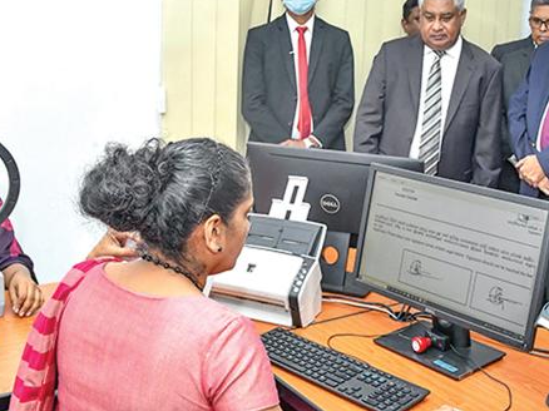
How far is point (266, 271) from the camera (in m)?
1.82
